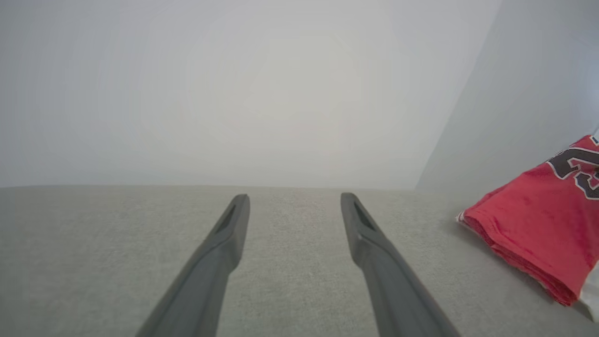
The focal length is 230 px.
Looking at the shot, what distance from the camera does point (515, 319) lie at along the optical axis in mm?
191

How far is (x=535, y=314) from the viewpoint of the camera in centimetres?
19.8

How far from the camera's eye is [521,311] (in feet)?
0.65

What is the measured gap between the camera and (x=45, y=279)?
16.4 centimetres

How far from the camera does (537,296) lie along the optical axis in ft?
0.70
